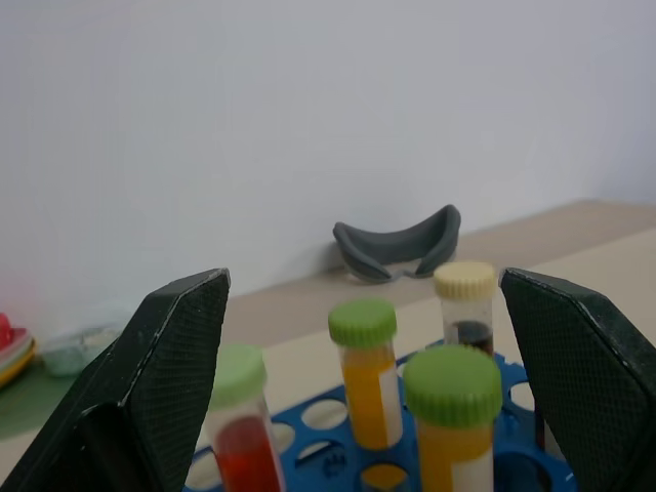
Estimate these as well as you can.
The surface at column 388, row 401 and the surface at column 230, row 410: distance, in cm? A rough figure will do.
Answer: 8 cm
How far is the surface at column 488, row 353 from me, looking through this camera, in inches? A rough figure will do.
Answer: 10 in
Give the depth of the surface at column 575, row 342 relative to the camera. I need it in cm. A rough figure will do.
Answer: 7 cm
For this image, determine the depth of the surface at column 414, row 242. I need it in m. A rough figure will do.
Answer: 0.65 m
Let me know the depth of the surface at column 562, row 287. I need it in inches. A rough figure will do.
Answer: 3 in
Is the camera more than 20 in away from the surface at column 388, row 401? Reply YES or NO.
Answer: NO
